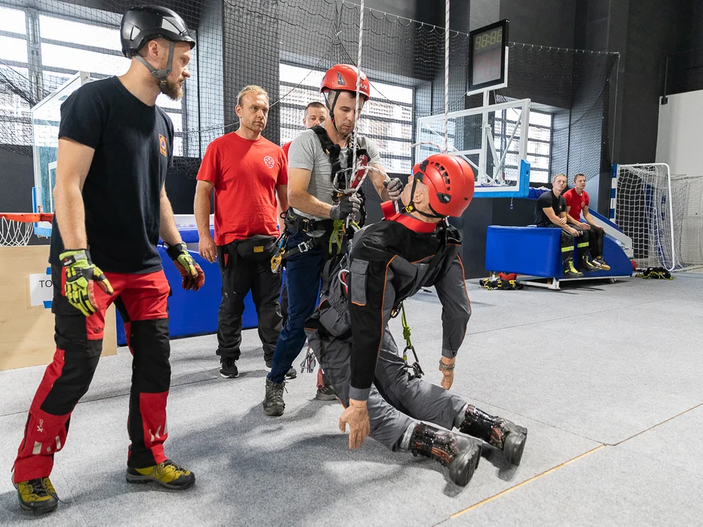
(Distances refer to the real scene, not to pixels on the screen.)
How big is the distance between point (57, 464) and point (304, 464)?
3.15 ft

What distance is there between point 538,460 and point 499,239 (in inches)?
234

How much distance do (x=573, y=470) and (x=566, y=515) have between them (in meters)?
0.35

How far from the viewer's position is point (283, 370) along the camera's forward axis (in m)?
2.55

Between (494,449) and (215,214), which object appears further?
(215,214)

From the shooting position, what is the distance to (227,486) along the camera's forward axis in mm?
1836

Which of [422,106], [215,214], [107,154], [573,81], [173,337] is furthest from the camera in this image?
[573,81]

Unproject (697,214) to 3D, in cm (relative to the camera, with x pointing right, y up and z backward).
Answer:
(754, 108, -1141)

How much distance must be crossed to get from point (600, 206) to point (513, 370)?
8440 millimetres

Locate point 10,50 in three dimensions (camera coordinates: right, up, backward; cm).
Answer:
(-347, 217, -516)

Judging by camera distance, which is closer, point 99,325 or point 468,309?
point 99,325

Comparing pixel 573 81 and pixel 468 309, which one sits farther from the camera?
pixel 573 81

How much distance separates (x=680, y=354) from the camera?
3745mm

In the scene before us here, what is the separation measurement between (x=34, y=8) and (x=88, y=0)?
0.56 meters

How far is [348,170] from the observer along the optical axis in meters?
2.41

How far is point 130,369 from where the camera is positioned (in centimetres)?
327

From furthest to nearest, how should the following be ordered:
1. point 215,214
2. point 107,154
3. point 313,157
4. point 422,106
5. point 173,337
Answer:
point 422,106 > point 173,337 > point 215,214 > point 313,157 > point 107,154

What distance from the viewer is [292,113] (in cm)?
676

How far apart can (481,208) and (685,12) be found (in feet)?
24.8

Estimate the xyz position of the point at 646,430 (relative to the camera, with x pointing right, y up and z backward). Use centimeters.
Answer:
(134, -76, -238)

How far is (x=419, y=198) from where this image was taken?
1786 mm

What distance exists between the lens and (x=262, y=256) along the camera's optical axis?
308 centimetres

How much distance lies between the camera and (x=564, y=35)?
34.0ft
